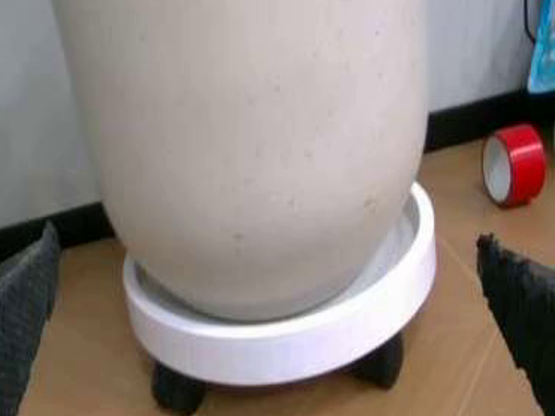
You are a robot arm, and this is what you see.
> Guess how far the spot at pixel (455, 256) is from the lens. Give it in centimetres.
approximately 73.3 cm
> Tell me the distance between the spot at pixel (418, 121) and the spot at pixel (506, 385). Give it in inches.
approximately 9.1 in
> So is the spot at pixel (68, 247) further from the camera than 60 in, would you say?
no
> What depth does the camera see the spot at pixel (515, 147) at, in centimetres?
approximately 79.2 cm
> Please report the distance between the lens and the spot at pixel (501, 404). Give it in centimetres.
approximately 51.6 cm
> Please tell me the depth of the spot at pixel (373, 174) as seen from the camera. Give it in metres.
approximately 0.467 m
